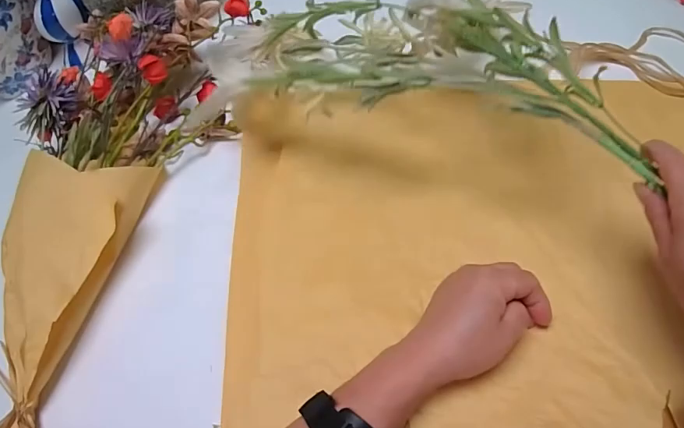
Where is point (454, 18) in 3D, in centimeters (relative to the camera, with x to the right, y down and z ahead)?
(8.8, -16.6, 36.9)

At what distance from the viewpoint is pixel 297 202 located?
1.375 ft

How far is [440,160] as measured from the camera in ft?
1.410

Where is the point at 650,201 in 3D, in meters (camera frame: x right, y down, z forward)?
(0.188, -0.015, 0.253)

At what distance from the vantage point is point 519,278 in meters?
0.301

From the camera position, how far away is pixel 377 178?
16.81 inches

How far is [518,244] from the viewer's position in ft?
1.201

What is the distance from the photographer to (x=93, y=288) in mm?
388

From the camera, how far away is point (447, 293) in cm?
31.2

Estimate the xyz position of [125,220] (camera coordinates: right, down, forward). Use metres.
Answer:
(-0.203, 0.000, 0.418)

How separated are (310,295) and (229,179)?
168 mm

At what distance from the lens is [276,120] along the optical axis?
1.543 ft

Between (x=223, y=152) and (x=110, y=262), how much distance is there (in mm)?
164

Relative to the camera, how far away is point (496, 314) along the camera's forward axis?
0.285 metres
